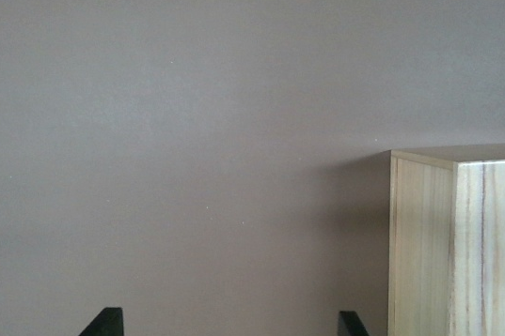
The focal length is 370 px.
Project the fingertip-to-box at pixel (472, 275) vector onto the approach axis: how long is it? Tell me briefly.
Still 0.245 meters.
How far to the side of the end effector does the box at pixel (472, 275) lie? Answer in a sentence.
It comes to 0.259 meters right.
